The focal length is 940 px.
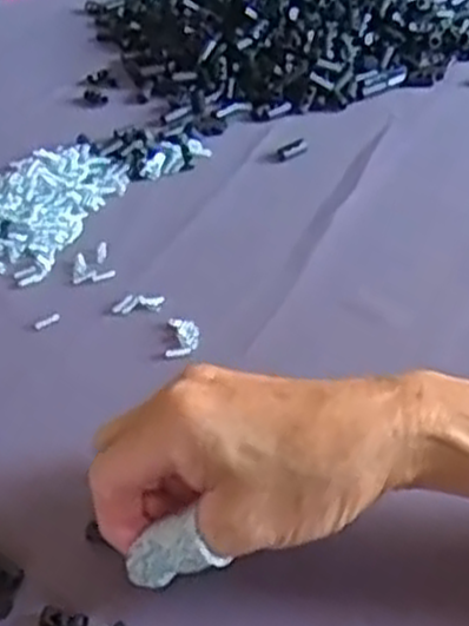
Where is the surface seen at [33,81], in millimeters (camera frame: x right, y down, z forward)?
(-155, -178, 728)

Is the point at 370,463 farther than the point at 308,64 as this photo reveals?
No

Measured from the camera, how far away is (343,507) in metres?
0.337

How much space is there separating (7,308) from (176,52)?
0.264 meters

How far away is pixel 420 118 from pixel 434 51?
75 mm

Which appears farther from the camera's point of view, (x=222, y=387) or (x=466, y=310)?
(x=466, y=310)

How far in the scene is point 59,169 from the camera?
0.607 m

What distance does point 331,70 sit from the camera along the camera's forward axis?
2.143 ft

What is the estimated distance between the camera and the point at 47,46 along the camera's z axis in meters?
0.763

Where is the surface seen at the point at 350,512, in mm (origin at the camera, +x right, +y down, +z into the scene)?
(42, 71, 338)

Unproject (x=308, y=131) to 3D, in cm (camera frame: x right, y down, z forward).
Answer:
(4.9, -12.0, 62.4)

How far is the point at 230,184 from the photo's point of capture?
58.8 centimetres

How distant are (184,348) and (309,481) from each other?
0.560ft

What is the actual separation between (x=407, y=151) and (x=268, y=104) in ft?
0.346

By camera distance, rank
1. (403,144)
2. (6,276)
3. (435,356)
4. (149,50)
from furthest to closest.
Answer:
1. (149,50)
2. (403,144)
3. (6,276)
4. (435,356)

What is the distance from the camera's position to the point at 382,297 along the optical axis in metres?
0.498

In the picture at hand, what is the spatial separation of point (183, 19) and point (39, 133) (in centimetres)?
14.2

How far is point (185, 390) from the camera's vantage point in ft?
1.145

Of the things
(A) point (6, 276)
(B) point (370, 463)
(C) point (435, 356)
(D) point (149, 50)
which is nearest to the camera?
(B) point (370, 463)

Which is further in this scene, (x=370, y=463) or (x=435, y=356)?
(x=435, y=356)

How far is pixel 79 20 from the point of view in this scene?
2.599 feet

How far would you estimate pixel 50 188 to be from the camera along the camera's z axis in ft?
1.942

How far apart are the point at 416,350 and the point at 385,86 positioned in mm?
247
